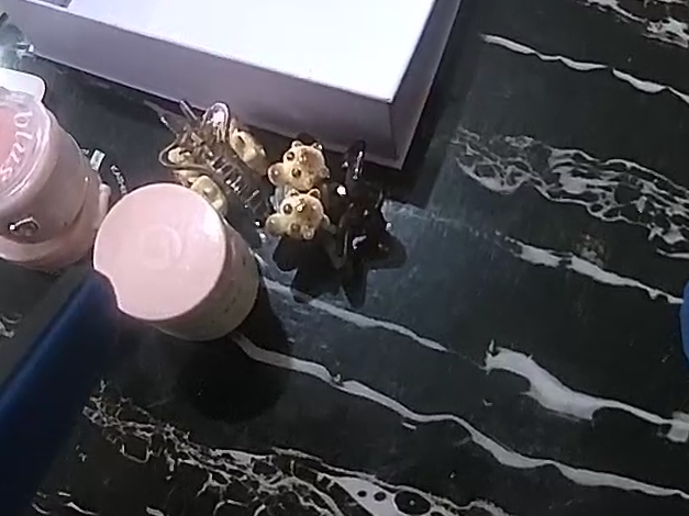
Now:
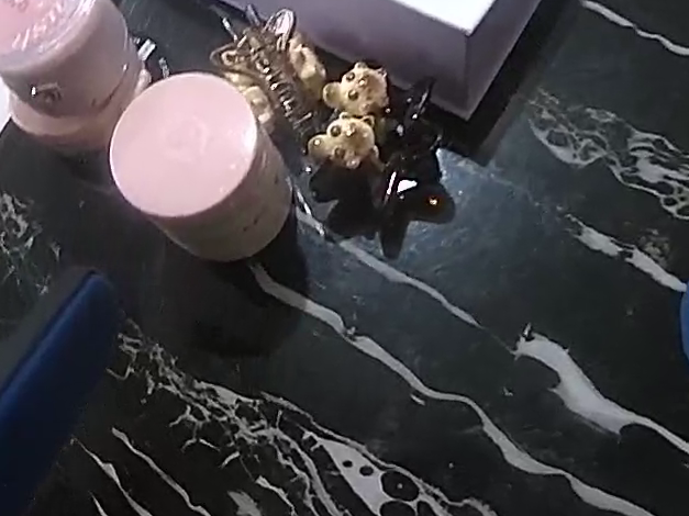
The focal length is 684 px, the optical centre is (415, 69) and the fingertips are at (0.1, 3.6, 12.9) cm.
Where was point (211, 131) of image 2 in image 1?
[183, 237]
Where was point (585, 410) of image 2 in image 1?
[558, 404]
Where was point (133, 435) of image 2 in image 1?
[167, 510]
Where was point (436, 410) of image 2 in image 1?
[428, 431]
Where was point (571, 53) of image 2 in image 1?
[482, 86]
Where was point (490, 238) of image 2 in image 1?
[442, 271]
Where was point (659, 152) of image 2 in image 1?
[579, 164]
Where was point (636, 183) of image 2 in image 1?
[563, 197]
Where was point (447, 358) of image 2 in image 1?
[427, 384]
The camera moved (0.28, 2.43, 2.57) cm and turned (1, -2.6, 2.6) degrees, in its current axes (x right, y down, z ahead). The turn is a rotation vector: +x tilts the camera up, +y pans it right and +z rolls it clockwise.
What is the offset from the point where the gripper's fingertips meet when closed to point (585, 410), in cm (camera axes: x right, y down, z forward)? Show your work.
Match in image 1: (558, 404)
Lens distortion: too large to triangulate
Depth by eye ≈ 21.1 cm
Right of the camera ≈ 5.9 cm
Down from the camera ≈ 11.8 cm
Offset = (right, down, depth) - fingertips = (5.9, 11.8, 21.1) - (0.1, 3.6, 12.9) = (5.8, 8.2, 8.2) cm
Between the fingers? no
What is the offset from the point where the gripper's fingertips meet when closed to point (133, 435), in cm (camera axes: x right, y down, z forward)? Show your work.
Match in image 1: (167, 510)
Lens distortion: too large to triangulate
Depth by eye ≈ 21.8 cm
Right of the camera ≈ -10.8 cm
Down from the camera ≈ 14.0 cm
Offset = (right, down, depth) - fingertips = (-10.8, 14.0, 21.8) - (0.1, 3.6, 12.9) = (-10.9, 10.4, 8.9) cm
Between the fingers? no
